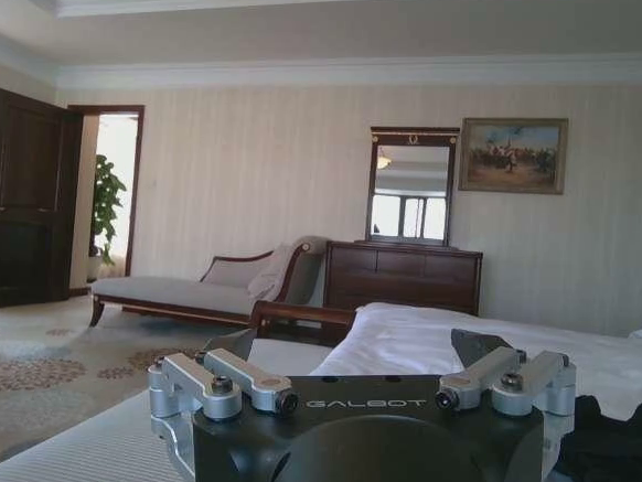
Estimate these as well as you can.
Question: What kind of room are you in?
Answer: A bedroom

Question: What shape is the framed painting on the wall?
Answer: The painting is rectangular.

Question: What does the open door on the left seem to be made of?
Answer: It seems to be made of dark wood.

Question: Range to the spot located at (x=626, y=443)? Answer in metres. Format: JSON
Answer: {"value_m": 0.46}

